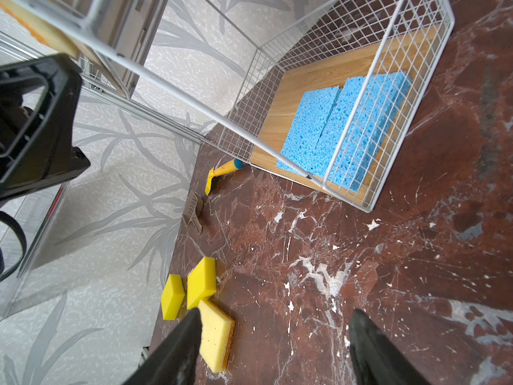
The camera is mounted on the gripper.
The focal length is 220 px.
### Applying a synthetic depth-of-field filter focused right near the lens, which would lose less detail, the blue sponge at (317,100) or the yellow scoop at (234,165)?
the blue sponge

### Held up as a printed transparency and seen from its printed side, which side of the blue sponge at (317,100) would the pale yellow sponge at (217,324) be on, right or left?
left

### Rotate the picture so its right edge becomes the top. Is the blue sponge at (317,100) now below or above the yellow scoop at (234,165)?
above

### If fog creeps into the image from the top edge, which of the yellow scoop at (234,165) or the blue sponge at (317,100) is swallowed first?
the blue sponge

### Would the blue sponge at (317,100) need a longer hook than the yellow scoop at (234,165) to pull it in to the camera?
no

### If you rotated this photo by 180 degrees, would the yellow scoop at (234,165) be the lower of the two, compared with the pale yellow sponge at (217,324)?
yes

